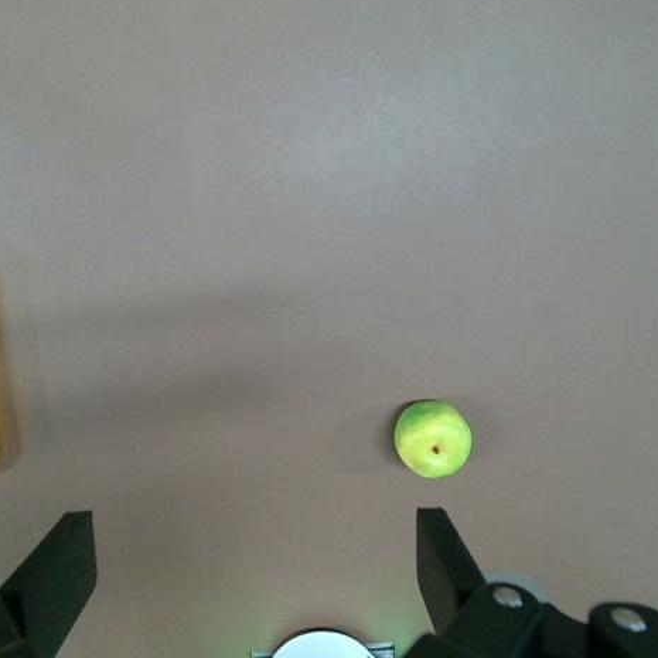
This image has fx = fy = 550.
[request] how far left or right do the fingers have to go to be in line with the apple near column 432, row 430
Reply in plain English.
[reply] 0.163 m right, roughly.
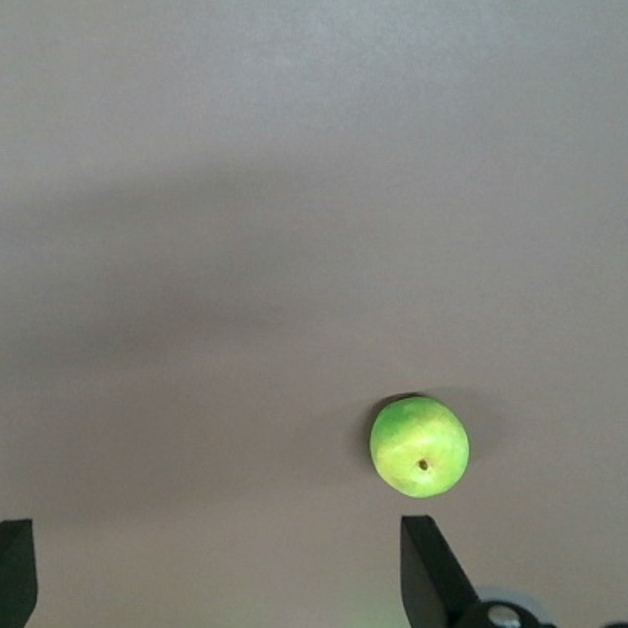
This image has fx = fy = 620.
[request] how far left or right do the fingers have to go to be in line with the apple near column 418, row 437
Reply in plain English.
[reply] 0.144 m right, roughly.
